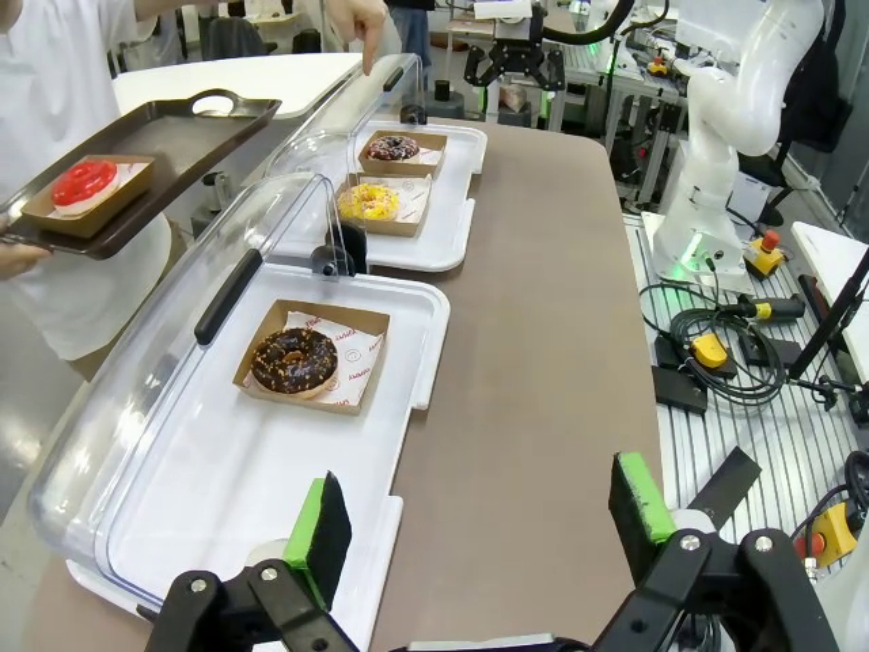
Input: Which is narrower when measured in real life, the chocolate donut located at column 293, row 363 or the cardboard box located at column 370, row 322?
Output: chocolate donut
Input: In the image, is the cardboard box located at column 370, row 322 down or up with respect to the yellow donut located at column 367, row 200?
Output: down
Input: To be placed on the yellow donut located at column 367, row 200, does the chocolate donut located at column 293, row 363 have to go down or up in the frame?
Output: up
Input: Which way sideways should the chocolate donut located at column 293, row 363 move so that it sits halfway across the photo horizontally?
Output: right
